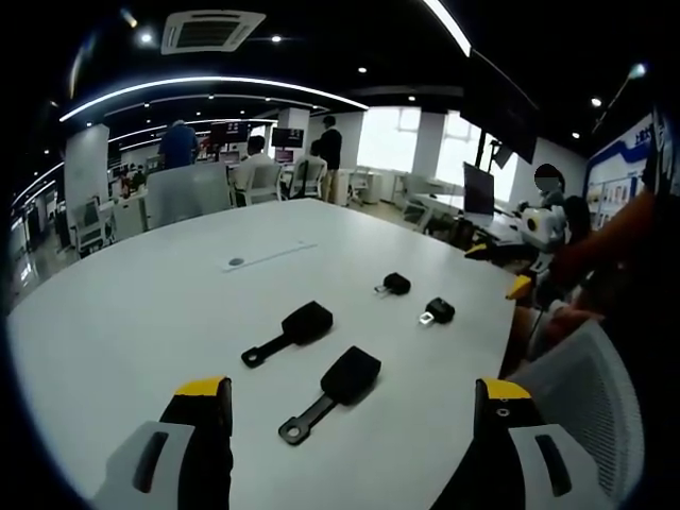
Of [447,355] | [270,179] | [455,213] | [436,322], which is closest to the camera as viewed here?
[447,355]

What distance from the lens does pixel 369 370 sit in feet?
0.861

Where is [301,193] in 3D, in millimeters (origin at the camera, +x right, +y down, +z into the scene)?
(-668, -1058, 2859)

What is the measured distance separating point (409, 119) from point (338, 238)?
5120 millimetres

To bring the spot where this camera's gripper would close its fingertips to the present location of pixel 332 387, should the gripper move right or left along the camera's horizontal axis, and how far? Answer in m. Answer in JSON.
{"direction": "left", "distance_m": 0.026}

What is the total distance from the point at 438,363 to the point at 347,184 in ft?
14.471

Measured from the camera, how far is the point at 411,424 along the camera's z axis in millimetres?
223

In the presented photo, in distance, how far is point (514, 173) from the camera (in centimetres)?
317.4

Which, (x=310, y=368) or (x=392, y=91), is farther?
(x=392, y=91)

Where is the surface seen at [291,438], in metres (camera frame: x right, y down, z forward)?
(-0.065, 0.182, 0.192)

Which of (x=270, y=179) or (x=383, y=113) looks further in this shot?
(x=383, y=113)

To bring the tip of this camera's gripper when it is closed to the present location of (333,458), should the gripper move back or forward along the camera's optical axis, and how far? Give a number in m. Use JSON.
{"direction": "forward", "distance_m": 0.064}

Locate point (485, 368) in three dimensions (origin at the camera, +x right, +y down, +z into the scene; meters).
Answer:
(0.224, 0.160, 0.303)

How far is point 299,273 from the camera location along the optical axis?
19.98 inches

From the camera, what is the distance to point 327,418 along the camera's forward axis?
0.741ft

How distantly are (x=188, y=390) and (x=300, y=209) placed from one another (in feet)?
3.365

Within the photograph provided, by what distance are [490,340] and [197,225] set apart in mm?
1013

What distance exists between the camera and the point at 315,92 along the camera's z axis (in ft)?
13.386

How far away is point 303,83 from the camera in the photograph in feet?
12.094

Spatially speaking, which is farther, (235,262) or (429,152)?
(429,152)

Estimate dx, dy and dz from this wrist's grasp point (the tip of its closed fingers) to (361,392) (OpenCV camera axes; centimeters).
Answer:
(1.1, 9.6, 14.4)

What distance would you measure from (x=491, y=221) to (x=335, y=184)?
10.913 feet

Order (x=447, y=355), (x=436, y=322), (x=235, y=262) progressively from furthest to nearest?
(x=235, y=262) > (x=436, y=322) > (x=447, y=355)

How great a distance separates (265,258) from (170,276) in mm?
259

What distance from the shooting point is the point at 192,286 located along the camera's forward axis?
407 mm

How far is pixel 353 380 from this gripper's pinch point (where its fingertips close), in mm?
151

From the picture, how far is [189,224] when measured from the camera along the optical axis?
74.5cm
